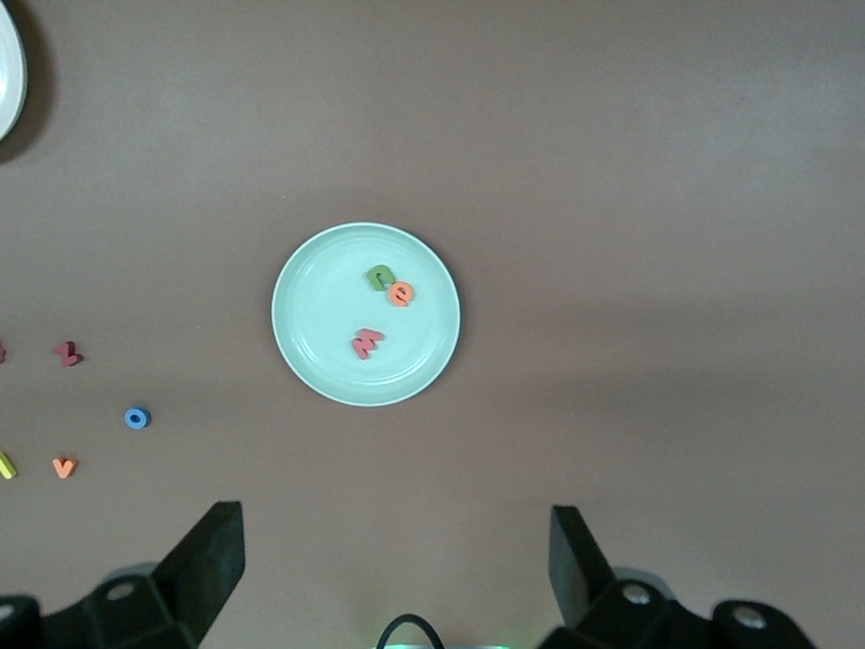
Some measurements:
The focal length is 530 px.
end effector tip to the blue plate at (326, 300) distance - 42.8 cm
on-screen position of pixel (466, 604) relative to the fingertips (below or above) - below
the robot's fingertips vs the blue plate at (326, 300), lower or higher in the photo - lower
